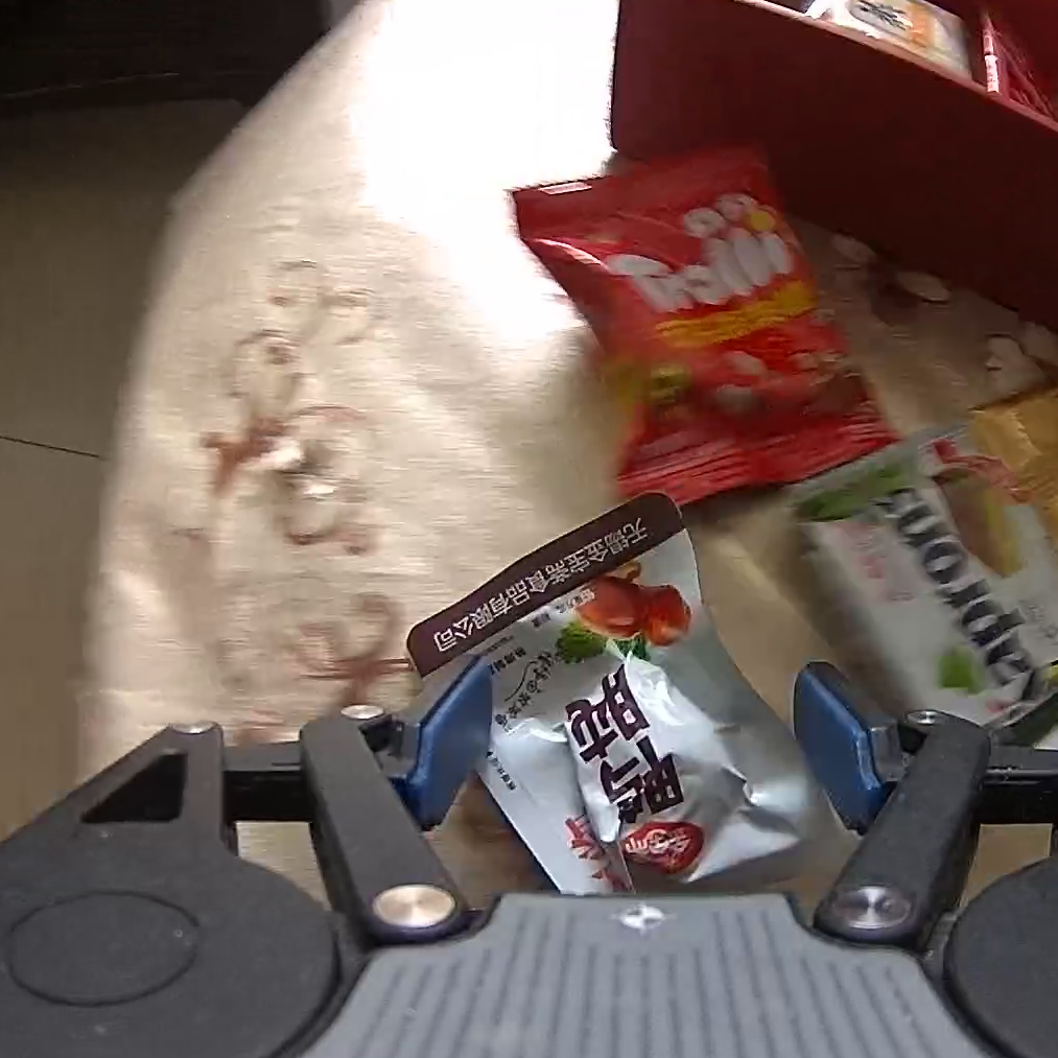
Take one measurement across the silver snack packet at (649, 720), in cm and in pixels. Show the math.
True size ~ 5.1 cm
Edges: (496, 800), (739, 674)
Apparent size = sqrt((739 - 496)**2 + (800 - 674)**2) = 274 px
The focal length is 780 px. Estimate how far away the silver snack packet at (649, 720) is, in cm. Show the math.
Distance from the camera = focal length * true size / apparent size = 780 * 5.1 / 274 = 14.5 cm
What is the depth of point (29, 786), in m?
0.352
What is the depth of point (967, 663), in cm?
15.8
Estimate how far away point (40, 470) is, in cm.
43.0
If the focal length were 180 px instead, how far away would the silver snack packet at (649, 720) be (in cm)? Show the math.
Distance from the camera = focal length * true size / apparent size = 180 * 5.1 / 274 = 3.4 cm
